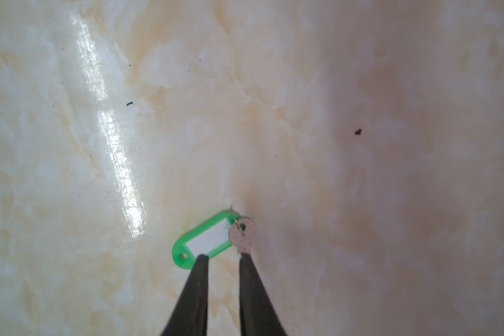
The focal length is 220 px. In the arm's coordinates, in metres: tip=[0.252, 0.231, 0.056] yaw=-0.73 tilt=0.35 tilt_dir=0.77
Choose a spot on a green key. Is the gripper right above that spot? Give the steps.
Green key: pixel (242, 236)
Where the gripper would land: (218, 214)
Error right in the image ≈ 0.016 m
Error up in the image ≈ -0.013 m
Image right, in the arm's axes = (cos(yaw), sin(yaw)) = (cos(-0.73), sin(-0.73)) = (0.745, -0.667)
Image up, in the arm's axes = (-sin(yaw), cos(yaw)) = (0.667, 0.745)
Move = error right × image right + error up × image up = 0.016 × (0.745, -0.667) + (-0.013) × (0.667, 0.745) = (0.003, -0.020) m
Target = tip + move = (0.252, 0.231) + (0.003, -0.020) = (0.255, 0.211) m
Length of the move = √(0.003² + (-0.020)²) = 0.02022 m
Lined up (within 0.02 m)? 0.02022 ≥ 0.02, so no
